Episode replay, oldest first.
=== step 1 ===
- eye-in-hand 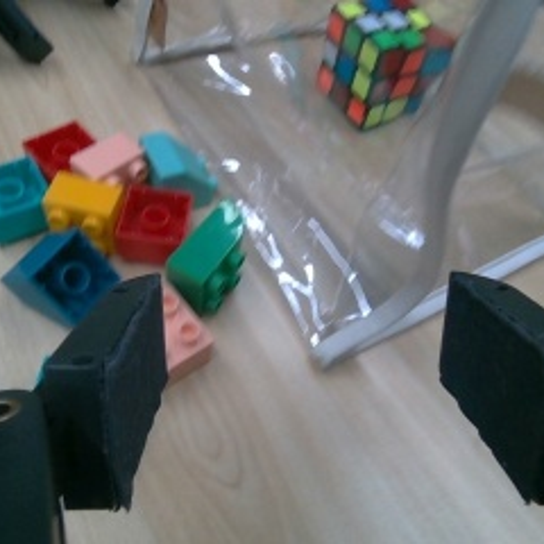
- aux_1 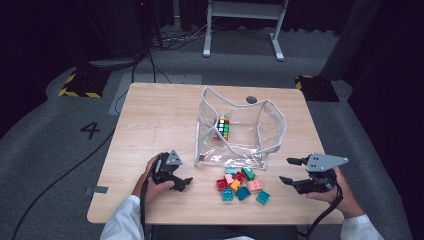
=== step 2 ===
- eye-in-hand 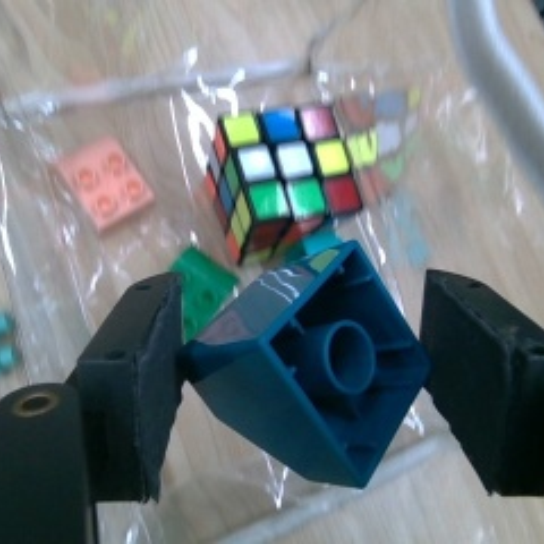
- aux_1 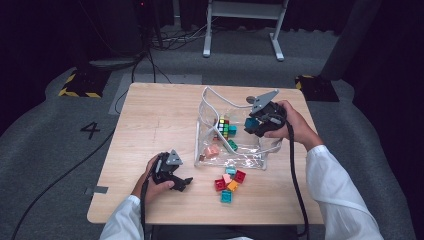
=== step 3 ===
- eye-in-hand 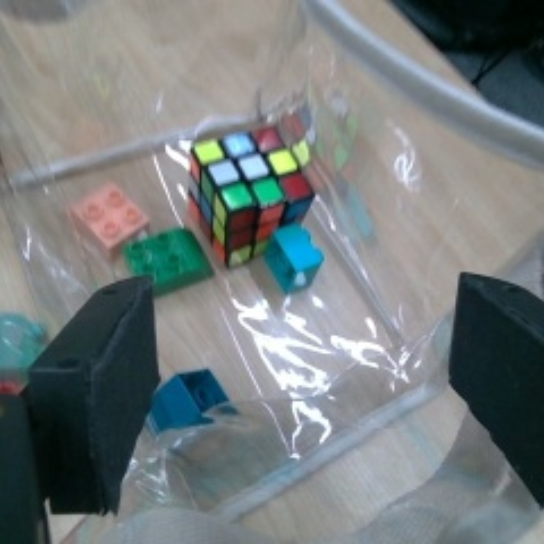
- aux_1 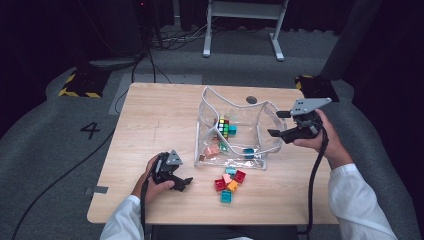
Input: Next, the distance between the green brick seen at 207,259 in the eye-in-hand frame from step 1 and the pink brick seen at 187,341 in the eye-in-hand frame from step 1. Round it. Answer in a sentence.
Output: It comes to 0.04 meters.
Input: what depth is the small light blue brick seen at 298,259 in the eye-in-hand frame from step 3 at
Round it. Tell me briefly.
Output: Estimated at 0.29 meters.
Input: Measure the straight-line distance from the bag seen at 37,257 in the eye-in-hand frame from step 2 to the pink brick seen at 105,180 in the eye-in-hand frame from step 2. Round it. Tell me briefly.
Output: Roughly 0.05 meters in a straight line.
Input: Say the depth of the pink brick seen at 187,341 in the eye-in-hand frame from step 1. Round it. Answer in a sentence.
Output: That's 0.20 meters.
